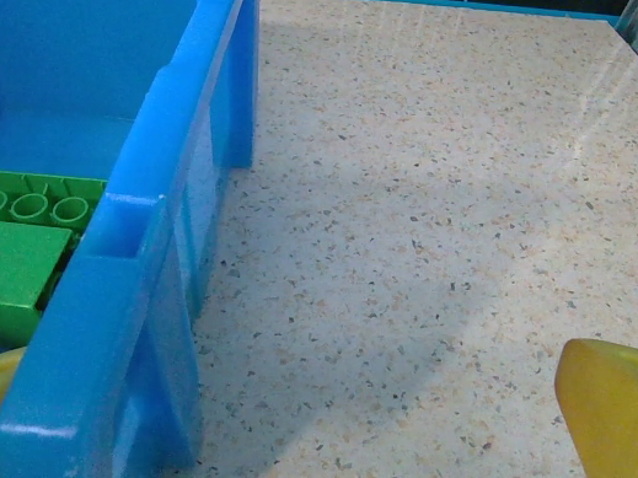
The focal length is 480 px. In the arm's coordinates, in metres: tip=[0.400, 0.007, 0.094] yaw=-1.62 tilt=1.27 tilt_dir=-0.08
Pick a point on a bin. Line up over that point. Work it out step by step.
Bin: pixel (85, 17)
Going straight down, the gripper lands: below the image
Offset right in the image: about -0.103 m
Offset up in the image: about 0.169 m
Image right, in the arm's axes = (cos(yaw), sin(yaw)) = (cos(-1.62), sin(-1.62)) = (-0.049, -0.999)
Image up, in the arm's axes = (-sin(yaw), cos(yaw)) = (0.999, -0.049)
Move = offset right * image right + offset up * image up = -0.103 * (-0.049, -0.999) + 0.169 * (0.999, -0.049) = (0.174, 0.095) m
New position = tip + move = (0.400, 0.007) + (0.174, 0.095) = (0.574, 0.102) m
Distance to move = sqrt(0.174^2 + 0.095^2) = 0.198 m
Lined up to begin with (within 0.02 m)? 0.198 >= 0.02, so no
